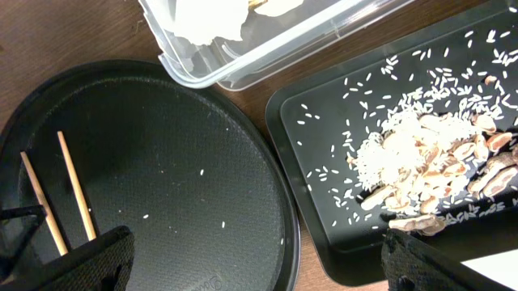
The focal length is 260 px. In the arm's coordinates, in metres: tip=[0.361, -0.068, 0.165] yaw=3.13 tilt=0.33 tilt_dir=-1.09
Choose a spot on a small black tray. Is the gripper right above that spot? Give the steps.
Small black tray: at (482, 237)
Spot straight below the gripper: (284, 157)
Error right in the image ≈ 0.178 m
Error up in the image ≈ -0.064 m
Image right, in the arm's axes = (cos(yaw), sin(yaw)) = (cos(3.13), sin(3.13)) = (-1.000, 0.012)
Image up, in the arm's axes = (-sin(yaw), cos(yaw)) = (-0.012, -1.000)
Move = error right × image right + error up × image up = 0.178 × (-1.000, 0.012) + (-0.064) × (-0.012, -1.000) = (-0.177, 0.066) m
Target = tip + move = (0.361, -0.068) + (-0.177, 0.066) = (0.184, -0.002) m
Distance to move = √((-0.177)² + 0.066²) = 0.189 m
Lined up (within 0.02 m)? 0.189 ≥ 0.02, so no
